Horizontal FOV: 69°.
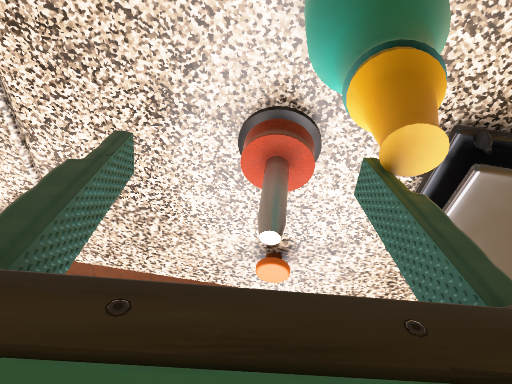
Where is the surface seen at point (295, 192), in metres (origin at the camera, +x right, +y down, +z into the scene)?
(0.059, 0.001, 0.551)

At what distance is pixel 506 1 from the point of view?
351mm

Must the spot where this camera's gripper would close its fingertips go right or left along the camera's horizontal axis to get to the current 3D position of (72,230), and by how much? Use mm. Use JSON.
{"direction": "left", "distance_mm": 59}

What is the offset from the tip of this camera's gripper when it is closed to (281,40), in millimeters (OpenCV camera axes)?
(31, -148, 191)

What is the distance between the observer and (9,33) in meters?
0.43

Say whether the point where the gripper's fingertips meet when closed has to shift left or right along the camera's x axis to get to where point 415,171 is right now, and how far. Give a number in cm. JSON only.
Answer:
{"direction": "right", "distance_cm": 8.5}

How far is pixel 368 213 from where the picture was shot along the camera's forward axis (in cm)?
19.2

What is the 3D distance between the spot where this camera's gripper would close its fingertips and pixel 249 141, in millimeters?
240

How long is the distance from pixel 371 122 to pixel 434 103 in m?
0.03

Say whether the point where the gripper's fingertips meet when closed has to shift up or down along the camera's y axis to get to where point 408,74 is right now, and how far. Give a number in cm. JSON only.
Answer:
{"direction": "up", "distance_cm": 4.7}

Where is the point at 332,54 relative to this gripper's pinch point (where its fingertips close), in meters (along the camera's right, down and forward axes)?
(0.057, -0.081, 0.051)

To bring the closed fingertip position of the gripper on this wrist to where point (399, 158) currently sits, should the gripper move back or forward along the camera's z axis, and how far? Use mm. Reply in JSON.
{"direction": "back", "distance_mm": 25}

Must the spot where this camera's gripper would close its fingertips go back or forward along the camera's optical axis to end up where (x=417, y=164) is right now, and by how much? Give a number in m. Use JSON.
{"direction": "back", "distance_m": 0.024}

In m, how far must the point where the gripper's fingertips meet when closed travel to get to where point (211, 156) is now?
0.32

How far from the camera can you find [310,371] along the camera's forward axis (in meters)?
0.06

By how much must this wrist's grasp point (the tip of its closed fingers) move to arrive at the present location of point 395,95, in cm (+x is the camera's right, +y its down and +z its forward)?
(7.5, -3.4, -2.0)

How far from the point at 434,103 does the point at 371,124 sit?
0.03 meters

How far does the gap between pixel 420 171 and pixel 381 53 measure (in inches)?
2.71

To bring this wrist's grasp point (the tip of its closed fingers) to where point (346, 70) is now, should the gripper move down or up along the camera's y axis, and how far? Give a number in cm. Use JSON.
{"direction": "up", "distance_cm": 6.3}

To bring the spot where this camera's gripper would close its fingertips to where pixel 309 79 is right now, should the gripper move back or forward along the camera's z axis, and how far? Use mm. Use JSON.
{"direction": "forward", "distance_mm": 218}
